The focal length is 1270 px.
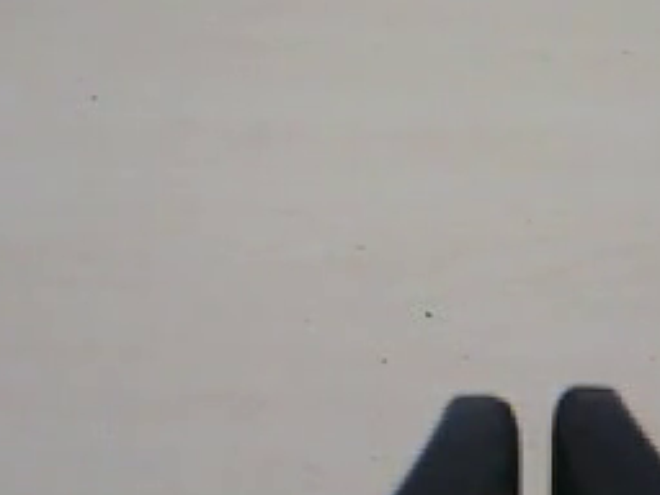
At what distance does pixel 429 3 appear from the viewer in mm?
599

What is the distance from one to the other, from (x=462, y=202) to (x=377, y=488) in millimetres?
141

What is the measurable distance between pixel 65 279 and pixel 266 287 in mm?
68

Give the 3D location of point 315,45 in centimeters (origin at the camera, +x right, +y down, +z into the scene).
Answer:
(-0.6, -9.1, 57.1)

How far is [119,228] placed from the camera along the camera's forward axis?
1.532 ft

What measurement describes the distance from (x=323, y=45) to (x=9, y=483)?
0.266 metres

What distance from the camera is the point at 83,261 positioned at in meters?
0.453

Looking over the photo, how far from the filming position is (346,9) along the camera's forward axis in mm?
598

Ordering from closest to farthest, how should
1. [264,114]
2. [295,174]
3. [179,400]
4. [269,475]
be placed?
[269,475] < [179,400] < [295,174] < [264,114]

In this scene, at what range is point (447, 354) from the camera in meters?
0.402

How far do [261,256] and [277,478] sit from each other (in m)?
0.102

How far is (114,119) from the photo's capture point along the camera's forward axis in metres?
0.527

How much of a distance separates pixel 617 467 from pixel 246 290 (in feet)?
1.119

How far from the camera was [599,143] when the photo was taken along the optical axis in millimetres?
494

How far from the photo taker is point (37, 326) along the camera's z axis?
1.401 ft

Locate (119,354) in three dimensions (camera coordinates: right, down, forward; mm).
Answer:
(-65, 33, 413)

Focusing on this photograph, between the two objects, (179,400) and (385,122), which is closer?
(179,400)

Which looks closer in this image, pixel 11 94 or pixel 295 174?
pixel 295 174

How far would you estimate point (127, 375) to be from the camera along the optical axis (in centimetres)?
40.5

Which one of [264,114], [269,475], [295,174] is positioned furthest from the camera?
[264,114]

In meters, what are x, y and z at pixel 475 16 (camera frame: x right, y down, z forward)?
(0.067, -0.108, 0.585)

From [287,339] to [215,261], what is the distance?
5.0 cm

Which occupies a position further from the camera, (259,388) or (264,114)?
(264,114)
